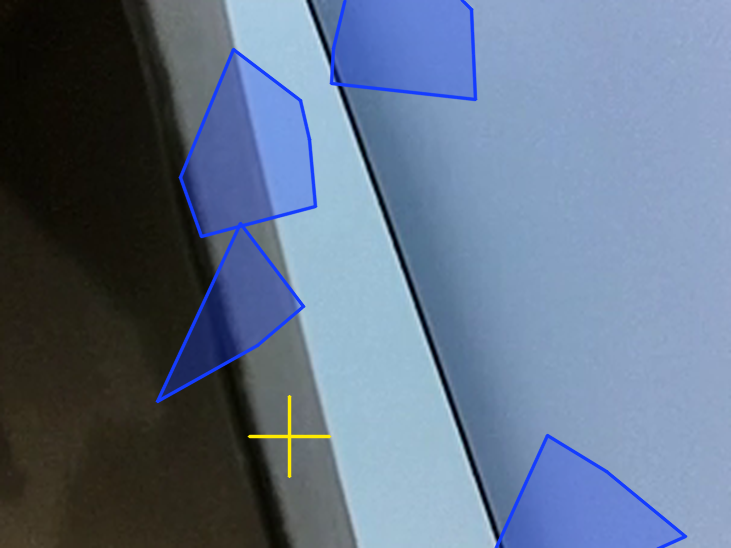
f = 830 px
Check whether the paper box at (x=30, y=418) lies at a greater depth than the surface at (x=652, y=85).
No.
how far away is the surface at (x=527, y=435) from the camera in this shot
About 544 millimeters.
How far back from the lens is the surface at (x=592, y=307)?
About 496 millimeters.
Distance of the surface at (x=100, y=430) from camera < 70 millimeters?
No.
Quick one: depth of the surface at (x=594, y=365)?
About 506 millimeters.
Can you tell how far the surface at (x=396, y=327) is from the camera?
About 467 millimeters.
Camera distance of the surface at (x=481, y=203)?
About 508 millimeters.
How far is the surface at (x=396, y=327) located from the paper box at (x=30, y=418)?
About 330 millimeters.
